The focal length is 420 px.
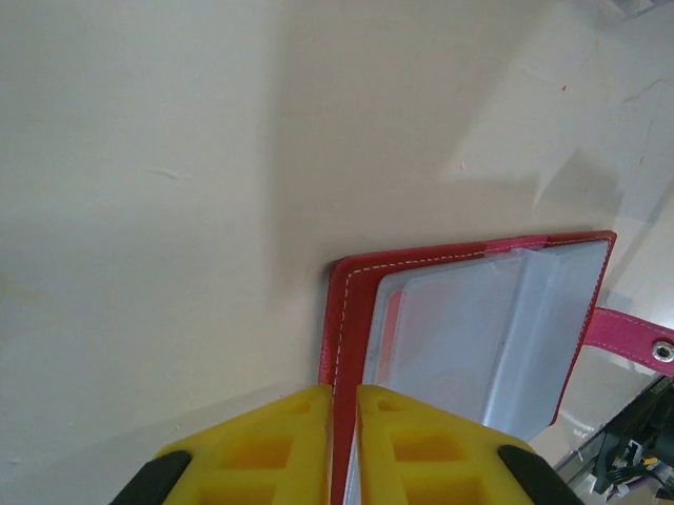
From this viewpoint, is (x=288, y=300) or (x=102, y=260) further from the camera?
(x=288, y=300)

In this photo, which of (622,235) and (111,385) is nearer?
(111,385)

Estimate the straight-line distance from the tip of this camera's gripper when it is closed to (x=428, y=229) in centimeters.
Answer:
5.2

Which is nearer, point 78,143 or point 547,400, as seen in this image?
point 78,143

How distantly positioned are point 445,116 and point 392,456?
0.267ft

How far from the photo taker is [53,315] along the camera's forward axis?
0.066 metres

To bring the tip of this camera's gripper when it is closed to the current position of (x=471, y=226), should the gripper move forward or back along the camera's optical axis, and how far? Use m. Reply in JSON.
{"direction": "forward", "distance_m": 0.033}

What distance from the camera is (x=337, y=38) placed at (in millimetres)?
81

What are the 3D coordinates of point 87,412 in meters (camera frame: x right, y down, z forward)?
(-0.045, 0.029, 0.075)

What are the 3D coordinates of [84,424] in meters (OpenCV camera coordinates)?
(-0.046, 0.032, 0.075)

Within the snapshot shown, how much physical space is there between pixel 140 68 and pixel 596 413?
0.336 metres

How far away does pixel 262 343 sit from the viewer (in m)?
0.093

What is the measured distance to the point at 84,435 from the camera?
7.5cm

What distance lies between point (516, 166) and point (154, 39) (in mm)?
110

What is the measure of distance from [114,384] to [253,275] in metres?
0.033

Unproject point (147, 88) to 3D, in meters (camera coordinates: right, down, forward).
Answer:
(-0.030, -0.026, 0.065)

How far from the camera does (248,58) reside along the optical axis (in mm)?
72

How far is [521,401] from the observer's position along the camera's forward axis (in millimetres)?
173

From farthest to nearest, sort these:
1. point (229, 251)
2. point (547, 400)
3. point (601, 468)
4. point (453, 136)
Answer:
1. point (601, 468)
2. point (547, 400)
3. point (453, 136)
4. point (229, 251)

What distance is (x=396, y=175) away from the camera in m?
0.102

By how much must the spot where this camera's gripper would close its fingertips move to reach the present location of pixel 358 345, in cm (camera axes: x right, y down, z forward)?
(0.4, -1.2, 0.9)

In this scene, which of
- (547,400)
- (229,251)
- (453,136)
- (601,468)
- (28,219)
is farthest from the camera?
(601,468)

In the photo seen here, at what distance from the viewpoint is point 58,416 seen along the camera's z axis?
72mm

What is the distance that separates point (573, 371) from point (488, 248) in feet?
0.469

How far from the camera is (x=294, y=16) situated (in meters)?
0.075

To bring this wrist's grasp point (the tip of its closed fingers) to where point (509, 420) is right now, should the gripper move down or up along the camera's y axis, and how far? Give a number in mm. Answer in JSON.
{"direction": "down", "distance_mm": 35}
